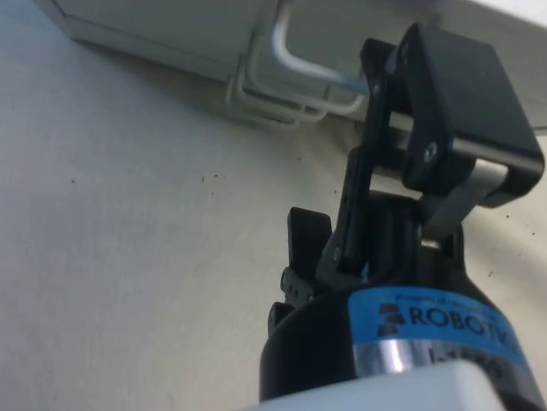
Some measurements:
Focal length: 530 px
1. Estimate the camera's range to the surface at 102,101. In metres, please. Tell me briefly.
0.489 m, roughly.
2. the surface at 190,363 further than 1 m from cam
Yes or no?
No
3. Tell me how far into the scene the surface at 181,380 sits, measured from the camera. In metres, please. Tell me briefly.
I'd say 0.518 m.
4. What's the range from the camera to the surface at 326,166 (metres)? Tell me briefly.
Looks like 0.524 m.
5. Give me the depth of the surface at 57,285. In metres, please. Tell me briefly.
The surface at 57,285 sits about 0.495 m away.
